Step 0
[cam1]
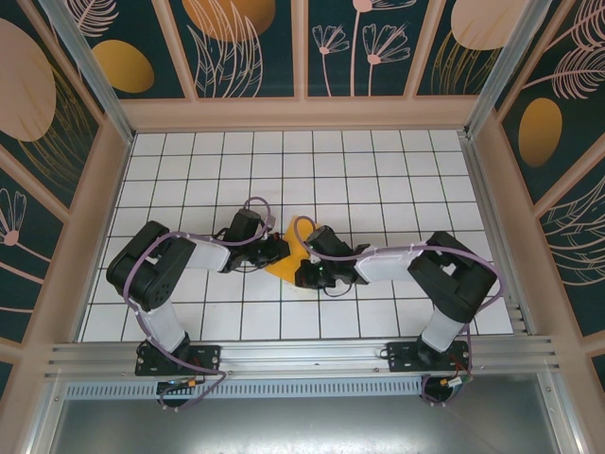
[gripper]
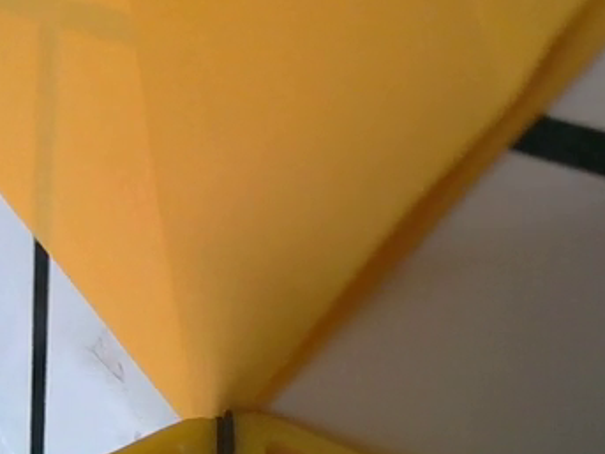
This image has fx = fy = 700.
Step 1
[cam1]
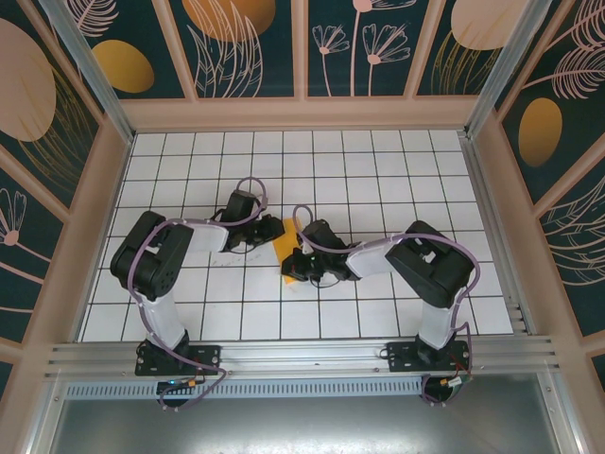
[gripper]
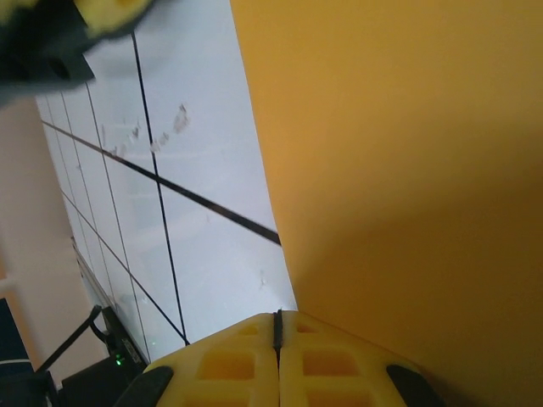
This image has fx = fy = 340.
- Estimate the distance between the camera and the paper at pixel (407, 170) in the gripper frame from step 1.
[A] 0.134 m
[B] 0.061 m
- B
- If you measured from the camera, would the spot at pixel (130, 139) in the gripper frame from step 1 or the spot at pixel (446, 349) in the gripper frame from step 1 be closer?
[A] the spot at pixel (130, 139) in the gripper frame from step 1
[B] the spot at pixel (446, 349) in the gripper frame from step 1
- B
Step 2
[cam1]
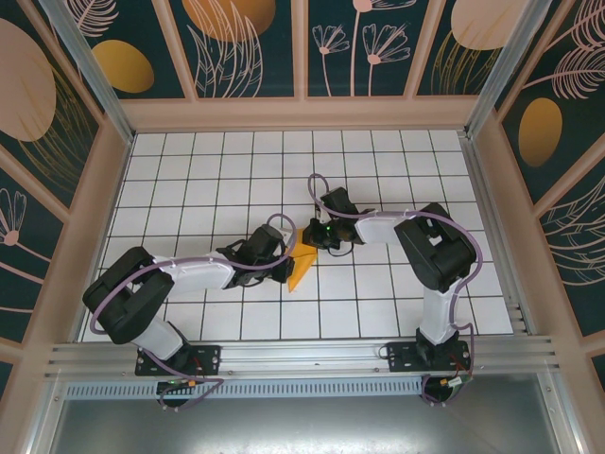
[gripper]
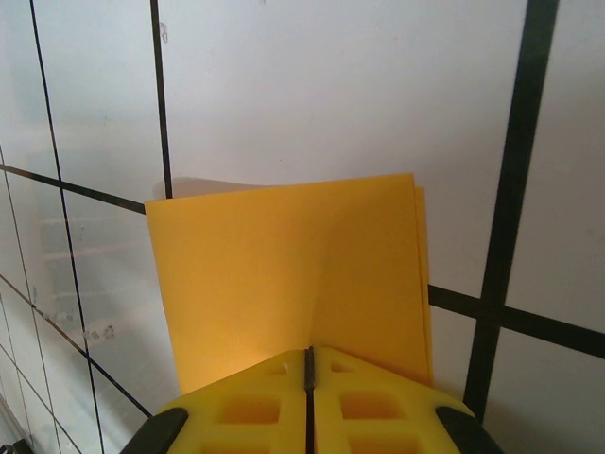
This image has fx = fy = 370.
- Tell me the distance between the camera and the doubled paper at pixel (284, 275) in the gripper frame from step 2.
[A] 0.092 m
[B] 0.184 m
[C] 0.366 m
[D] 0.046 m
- A
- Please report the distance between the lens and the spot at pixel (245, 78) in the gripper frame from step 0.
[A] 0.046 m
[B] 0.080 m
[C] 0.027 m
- B
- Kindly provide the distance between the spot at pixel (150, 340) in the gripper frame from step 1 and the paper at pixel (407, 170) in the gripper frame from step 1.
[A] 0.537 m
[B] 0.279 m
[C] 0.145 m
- B
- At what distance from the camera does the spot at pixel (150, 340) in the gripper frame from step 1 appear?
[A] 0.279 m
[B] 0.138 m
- A
